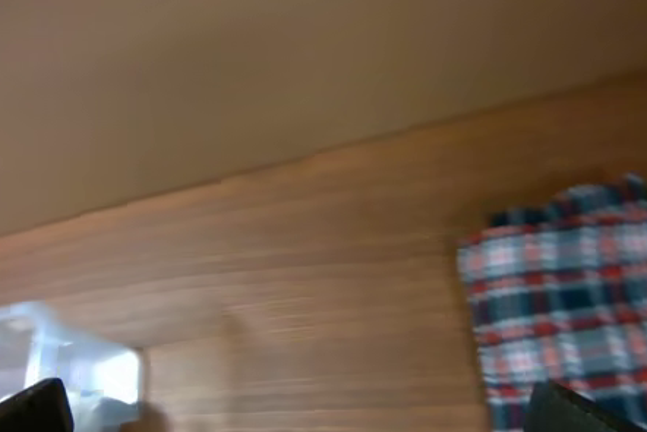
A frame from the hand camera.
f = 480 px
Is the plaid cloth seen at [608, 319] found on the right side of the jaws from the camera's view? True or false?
True
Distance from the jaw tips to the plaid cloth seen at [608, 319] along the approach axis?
About 18.1cm
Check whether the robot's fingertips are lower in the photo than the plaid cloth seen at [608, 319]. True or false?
True
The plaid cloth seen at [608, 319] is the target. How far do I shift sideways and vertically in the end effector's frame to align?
Right by 19.0cm, down by 10.7cm
